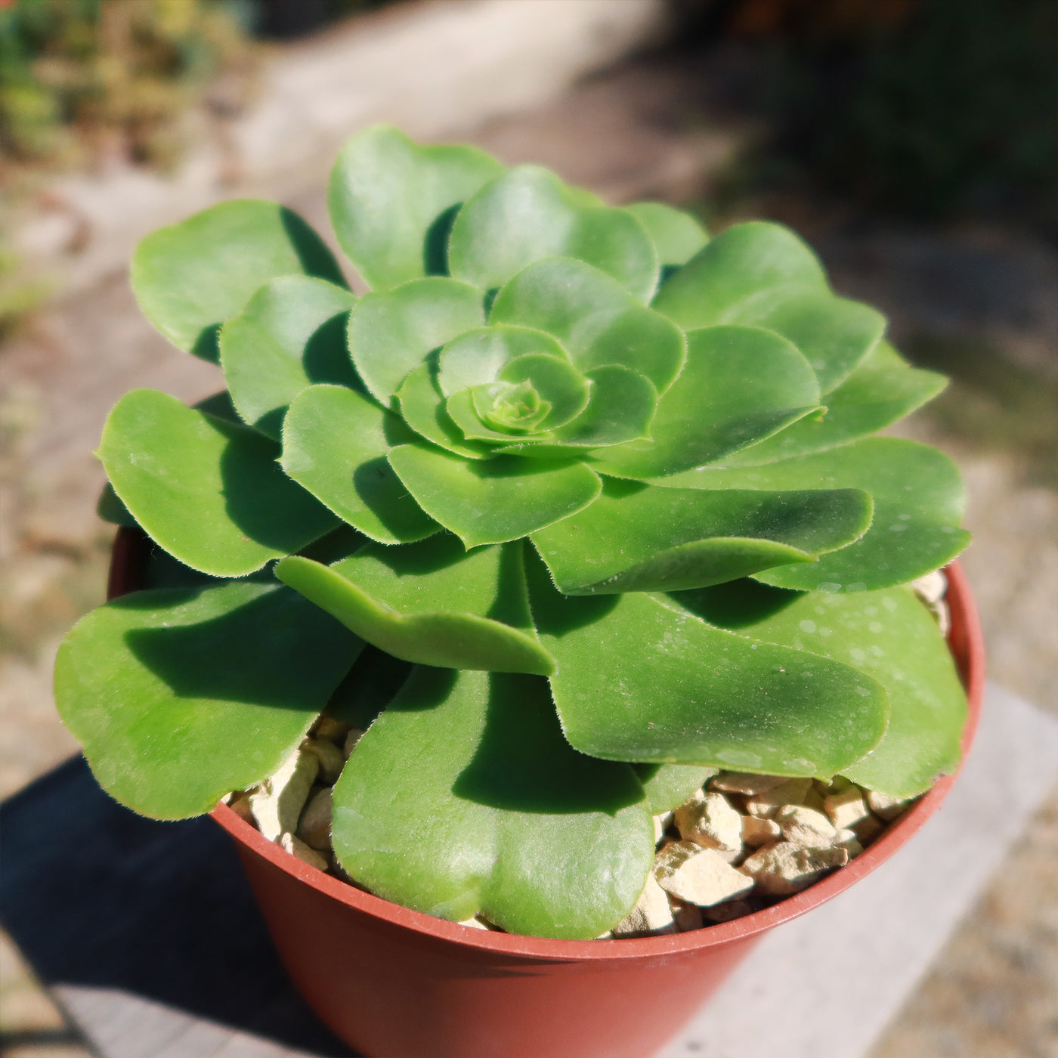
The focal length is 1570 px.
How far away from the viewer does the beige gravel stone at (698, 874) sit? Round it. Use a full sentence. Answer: The distance from the camera to the beige gravel stone at (698, 874) is 23 centimeters.
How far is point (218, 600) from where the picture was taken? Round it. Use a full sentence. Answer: The camera is separated from point (218, 600) by 24 centimeters.
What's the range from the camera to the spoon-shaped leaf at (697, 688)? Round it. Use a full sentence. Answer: The spoon-shaped leaf at (697, 688) lies at roughly 22 centimeters from the camera.
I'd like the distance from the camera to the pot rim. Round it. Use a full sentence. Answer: The estimated depth of the pot rim from the camera is 21 centimeters.
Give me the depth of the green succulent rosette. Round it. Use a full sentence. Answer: Relative to the camera, the green succulent rosette sits at a depth of 22 centimeters.
